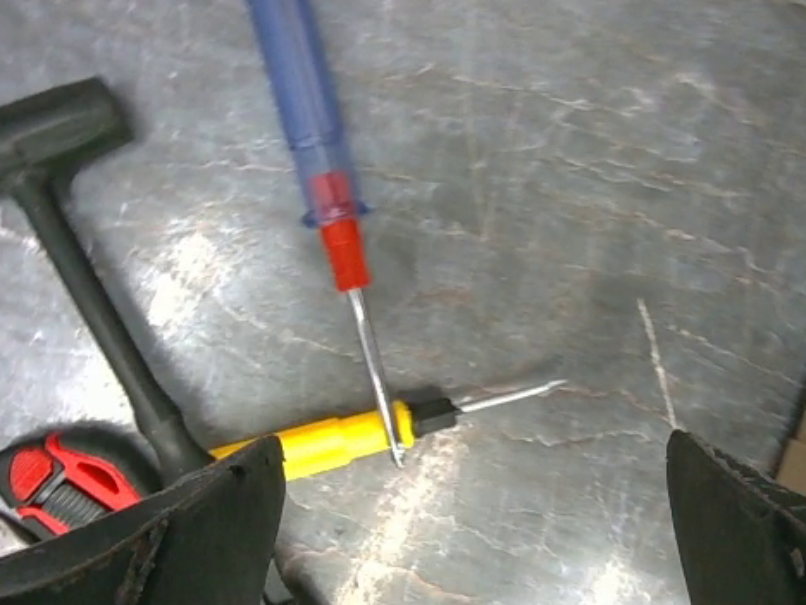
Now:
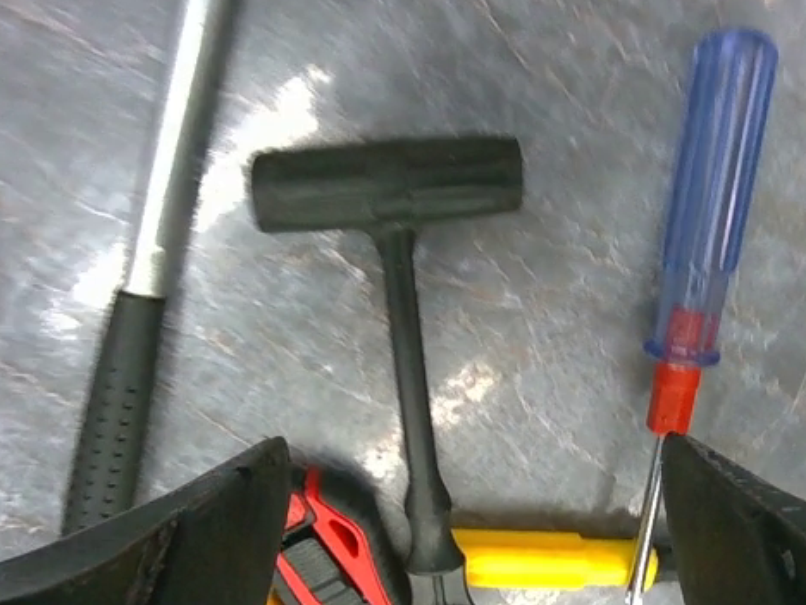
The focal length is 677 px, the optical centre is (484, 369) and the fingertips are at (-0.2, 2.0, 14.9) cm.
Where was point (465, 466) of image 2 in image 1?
[205, 388]
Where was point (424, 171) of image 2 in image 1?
[19, 122]
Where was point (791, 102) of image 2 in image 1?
out of view
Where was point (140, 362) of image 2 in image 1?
out of view
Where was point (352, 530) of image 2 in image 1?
[102, 467]
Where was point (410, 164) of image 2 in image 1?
[4, 119]
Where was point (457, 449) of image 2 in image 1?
[190, 373]
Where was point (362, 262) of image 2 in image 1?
[28, 230]
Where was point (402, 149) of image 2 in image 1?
out of view
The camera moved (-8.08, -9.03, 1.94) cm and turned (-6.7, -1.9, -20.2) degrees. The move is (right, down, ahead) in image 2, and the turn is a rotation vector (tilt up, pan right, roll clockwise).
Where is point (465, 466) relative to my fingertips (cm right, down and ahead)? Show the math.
Match in image 1: (205, 388)
Lens distortion: small
With the camera's turn undone = (205, 388) rotated by (6.7, 1.9, 20.2) degrees = (252, 217)
Shift in y = 217 - 466 = -249 px
Pixels from centre = 217 - 369 = -152 px
Depth = (focal length × move down - pixels from centre × move ahead) / shift = (677 × (-9.03) - (-152) × 1.94) / (-249) = (-6113.31 - (-294.88)) / (-249) = -5818.43 / (-249) = 23.4 cm
Right of the camera = (x - centre x) × depth / focal length = (465 - 484) × 23.4 / 677 = -0.7 cm
Down from the camera = (y - centre y) × depth / focal length = (466 - 369) × 23.4 / 677 = 3.4 cm
From the fingertips = (right, down, depth) - fingertips = (-0.7, 3.4, 23.4) - (-0.2, 2.0, 14.9) = (-0.5, 1.4, 8.5) cm
Is that point where the fingertips would close? no
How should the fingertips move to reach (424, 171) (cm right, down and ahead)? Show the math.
Match in image 1: (19, 122)
Lens distortion: small
With the camera's turn undone = (19, 122) rotated by (6.7, 1.9, 20.2) degrees = (154, -116)
Shift in y = -116 - 171 = -287 px
Pixels from centre = -116 - 369 = -485 px
Depth = (focal length × move down - pixels from centre × move ahead) / shift = (677 × (-9.03) - (-485) × 1.94) / (-287) = (-6113.31 - (-940.9)) / (-287) = -5172.41 / (-287) = 18.0 cm
Right of the camera = (x - centre x) × depth / focal length = (424 - 484) × 18.0 / 677 = -1.6 cm
Down from the camera = (y - centre y) × depth / focal length = (171 - 369) × 18.0 / 677 = -5.3 cm
From the fingertips = (right, down, depth) - fingertips = (-1.6, -5.3, 18.0) - (-0.2, 2.0, 14.9) = (-1.4, -7.3, 3.1) cm
Is that point where the fingertips would close? no
